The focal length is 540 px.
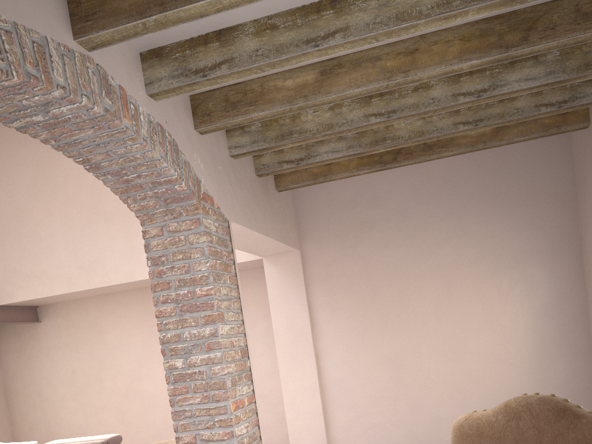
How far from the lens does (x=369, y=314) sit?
5.20 meters

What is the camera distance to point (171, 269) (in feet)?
10.7

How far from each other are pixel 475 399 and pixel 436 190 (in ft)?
6.51

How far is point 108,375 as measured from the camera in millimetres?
6576

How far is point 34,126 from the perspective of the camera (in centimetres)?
252

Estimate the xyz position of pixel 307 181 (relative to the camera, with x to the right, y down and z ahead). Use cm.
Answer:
(10, -33, 489)

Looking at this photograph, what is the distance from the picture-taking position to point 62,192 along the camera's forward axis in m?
6.26

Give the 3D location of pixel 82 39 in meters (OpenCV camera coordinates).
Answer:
(-0.83, -0.68, 2.39)

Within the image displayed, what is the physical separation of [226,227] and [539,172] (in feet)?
9.85

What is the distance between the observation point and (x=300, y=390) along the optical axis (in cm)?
518

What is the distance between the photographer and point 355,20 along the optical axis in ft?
8.79

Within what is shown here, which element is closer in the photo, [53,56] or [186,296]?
[53,56]

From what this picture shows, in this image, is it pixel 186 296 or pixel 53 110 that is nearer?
pixel 53 110

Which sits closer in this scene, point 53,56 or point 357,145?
point 53,56

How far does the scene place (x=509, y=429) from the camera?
1.21m

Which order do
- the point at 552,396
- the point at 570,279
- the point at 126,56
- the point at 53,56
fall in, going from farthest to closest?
the point at 570,279
the point at 126,56
the point at 53,56
the point at 552,396

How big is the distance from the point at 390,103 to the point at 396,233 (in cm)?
181

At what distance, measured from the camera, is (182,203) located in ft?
10.6

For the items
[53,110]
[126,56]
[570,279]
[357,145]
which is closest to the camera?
[53,110]

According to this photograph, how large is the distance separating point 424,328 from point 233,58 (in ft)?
10.5

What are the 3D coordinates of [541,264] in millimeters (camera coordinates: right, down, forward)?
(2213, 371, 4880)

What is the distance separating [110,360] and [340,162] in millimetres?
3878

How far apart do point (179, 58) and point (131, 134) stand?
452mm
